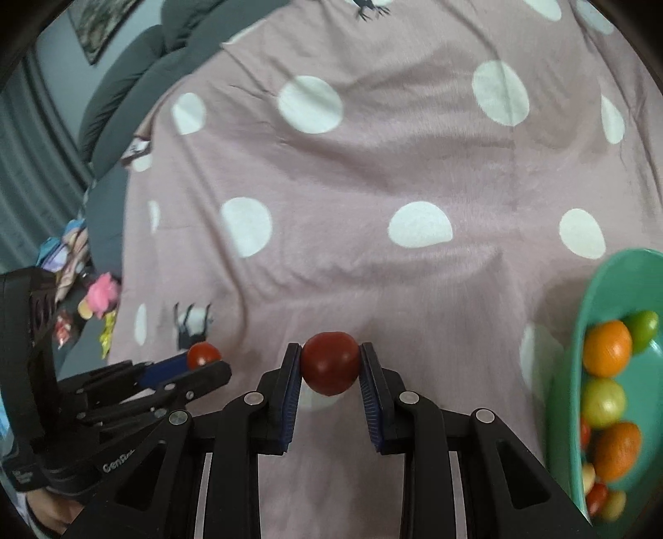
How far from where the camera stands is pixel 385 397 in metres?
0.077

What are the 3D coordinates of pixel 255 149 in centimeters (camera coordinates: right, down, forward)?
(-8.9, -16.0, 26.5)

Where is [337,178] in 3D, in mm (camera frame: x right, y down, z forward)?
(7, -115, 263)

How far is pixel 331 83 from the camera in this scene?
194mm

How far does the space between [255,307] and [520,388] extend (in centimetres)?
26.5

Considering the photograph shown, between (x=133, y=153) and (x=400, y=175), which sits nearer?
(x=400, y=175)

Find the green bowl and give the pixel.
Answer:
(597, 290)

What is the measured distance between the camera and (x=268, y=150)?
0.264m

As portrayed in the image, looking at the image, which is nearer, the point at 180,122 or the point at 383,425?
the point at 383,425

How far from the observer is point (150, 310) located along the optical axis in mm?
322

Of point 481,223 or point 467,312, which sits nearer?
point 467,312

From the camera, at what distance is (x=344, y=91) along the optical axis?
19.6 cm

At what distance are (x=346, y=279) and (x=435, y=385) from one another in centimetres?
13.0

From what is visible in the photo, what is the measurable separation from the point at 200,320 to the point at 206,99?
0.937ft

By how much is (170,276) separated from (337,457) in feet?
0.923

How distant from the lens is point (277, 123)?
23.5cm

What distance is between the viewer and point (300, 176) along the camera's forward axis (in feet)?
0.893

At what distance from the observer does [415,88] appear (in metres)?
0.180
